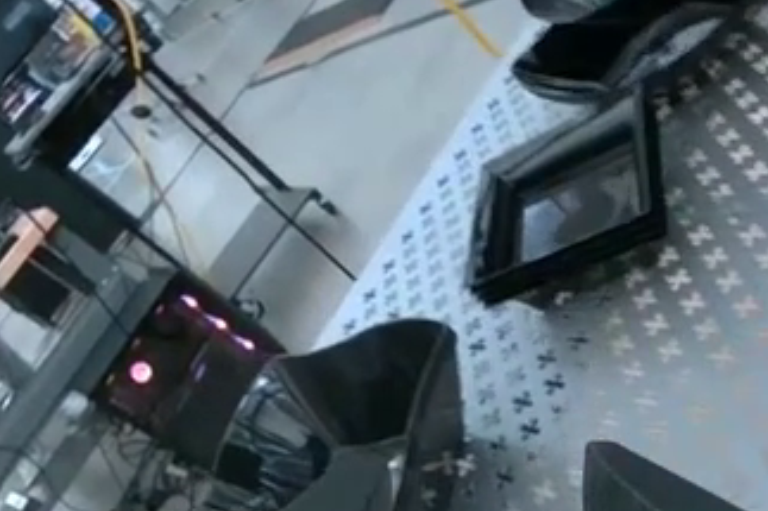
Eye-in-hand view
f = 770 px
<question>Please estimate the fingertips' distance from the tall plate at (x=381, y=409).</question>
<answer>Approximately 13 cm.</answer>
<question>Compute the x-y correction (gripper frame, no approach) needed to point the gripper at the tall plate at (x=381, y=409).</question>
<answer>2 cm to the left, 5 cm down.</answer>
